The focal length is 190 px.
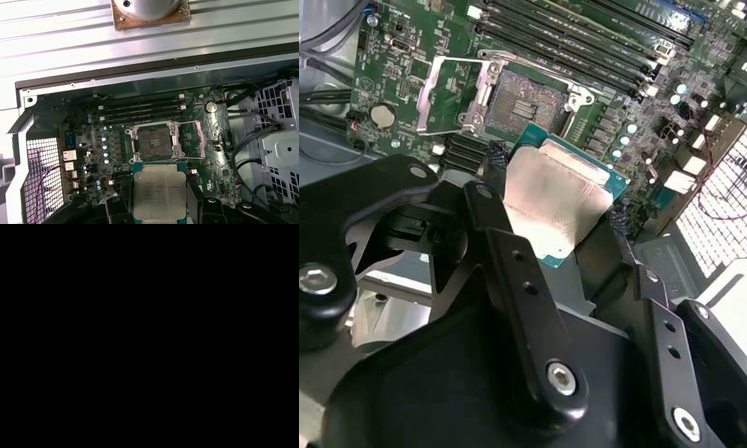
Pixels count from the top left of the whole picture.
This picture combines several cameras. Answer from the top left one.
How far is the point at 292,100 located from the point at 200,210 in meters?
0.252

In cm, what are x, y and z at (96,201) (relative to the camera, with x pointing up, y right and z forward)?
(-16.2, -9.5, 33.8)

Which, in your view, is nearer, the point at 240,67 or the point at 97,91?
the point at 240,67

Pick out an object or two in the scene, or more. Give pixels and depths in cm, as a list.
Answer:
- cpu cover [201, 139]: 33.8 cm

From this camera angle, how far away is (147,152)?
340 millimetres

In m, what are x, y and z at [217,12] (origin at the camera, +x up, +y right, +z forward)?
(0.209, 0.141, 0.377)

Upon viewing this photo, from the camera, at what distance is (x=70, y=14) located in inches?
14.95

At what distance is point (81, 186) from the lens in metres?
0.335

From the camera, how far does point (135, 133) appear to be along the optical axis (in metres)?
0.342

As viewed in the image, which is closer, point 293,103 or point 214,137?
point 293,103

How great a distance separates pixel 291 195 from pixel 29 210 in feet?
1.239

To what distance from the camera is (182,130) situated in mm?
344

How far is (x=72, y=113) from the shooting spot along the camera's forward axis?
35.1cm

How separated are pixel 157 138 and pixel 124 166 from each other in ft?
0.262

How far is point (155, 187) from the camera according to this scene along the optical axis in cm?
15.3

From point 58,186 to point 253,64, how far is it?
1.071 ft

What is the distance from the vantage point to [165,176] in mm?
155

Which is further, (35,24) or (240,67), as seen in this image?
(35,24)
